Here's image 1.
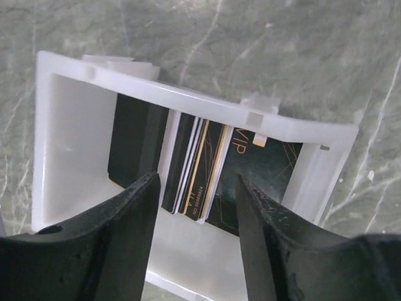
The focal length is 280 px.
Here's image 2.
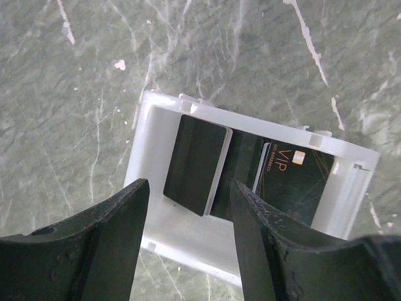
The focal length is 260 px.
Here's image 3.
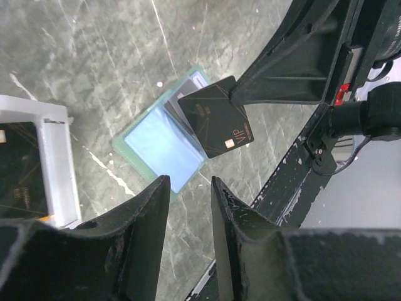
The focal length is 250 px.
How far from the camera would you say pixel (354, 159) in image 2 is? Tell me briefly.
Somewhere near 176 mm.
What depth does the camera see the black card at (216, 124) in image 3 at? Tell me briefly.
Roughly 236 mm from the viewpoint.
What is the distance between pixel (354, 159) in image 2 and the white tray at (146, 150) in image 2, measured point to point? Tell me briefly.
Somewhere around 148 mm.
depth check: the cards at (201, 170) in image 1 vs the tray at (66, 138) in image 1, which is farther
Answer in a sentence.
That would be the cards.
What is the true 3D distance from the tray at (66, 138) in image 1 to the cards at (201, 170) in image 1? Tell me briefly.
roughly 94 mm
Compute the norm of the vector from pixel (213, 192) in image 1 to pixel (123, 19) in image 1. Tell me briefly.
approx 151 mm
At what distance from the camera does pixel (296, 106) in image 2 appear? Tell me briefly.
238 mm.
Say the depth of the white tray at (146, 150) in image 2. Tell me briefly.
Around 195 mm.
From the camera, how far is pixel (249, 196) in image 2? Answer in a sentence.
I'd say 113 mm.
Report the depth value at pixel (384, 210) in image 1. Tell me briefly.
196 mm, roughly.
